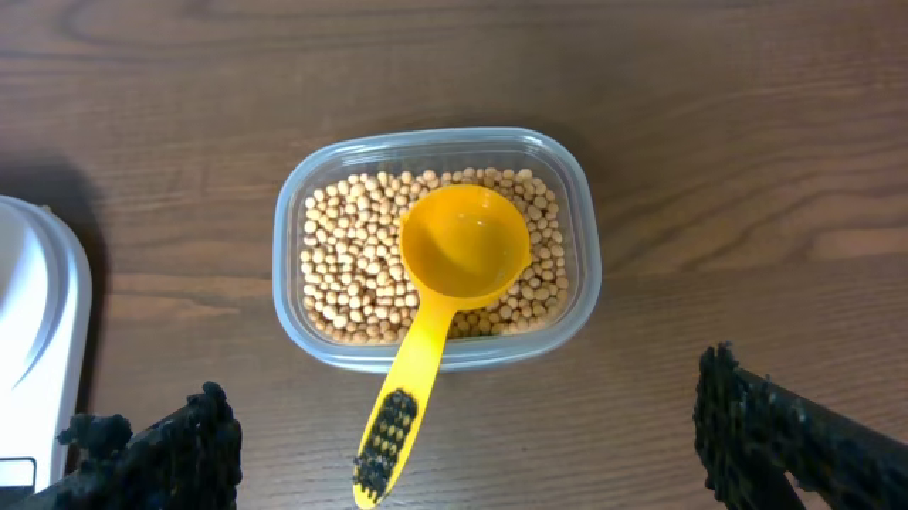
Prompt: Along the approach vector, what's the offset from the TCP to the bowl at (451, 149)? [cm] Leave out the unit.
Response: 17.4

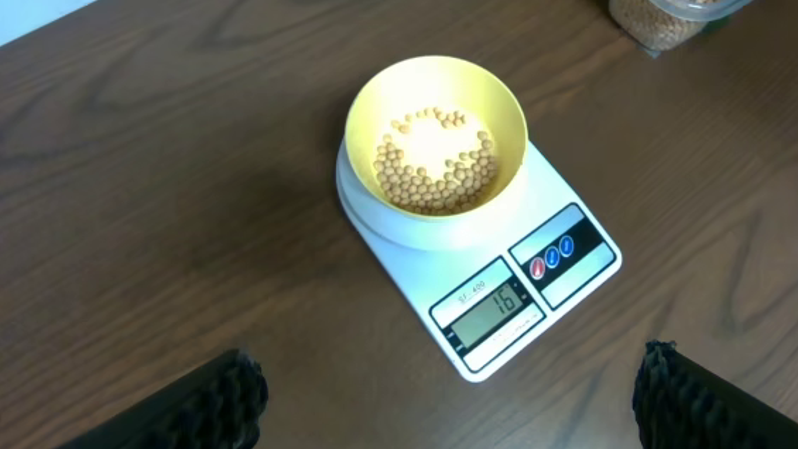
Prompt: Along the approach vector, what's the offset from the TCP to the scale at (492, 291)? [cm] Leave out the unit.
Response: 20.3

